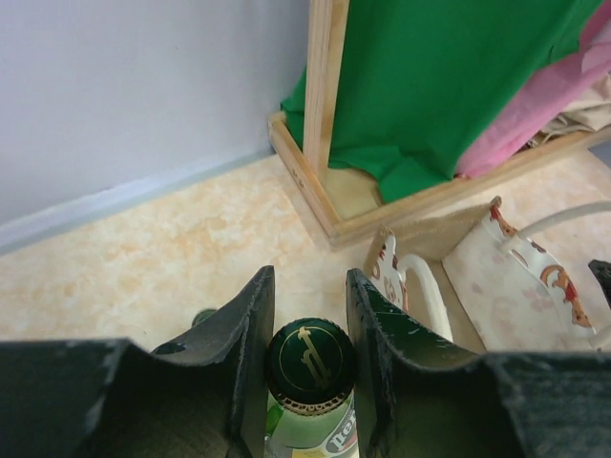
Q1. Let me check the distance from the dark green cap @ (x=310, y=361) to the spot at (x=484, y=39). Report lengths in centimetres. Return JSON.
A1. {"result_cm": 38.2}

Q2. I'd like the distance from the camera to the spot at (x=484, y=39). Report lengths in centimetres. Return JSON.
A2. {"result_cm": 36.4}

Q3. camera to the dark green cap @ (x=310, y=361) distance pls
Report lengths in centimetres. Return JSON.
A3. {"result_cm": 10.9}

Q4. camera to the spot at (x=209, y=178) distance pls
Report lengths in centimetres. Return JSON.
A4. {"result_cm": 57.4}

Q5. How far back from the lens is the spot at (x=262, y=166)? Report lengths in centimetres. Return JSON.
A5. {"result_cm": 59.2}

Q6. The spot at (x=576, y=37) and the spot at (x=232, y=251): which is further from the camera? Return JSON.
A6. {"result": "spot at (x=232, y=251)"}

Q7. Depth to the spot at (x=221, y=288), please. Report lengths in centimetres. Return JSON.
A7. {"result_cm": 48.1}

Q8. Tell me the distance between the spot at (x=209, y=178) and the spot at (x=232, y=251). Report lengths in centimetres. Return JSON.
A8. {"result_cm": 13.4}

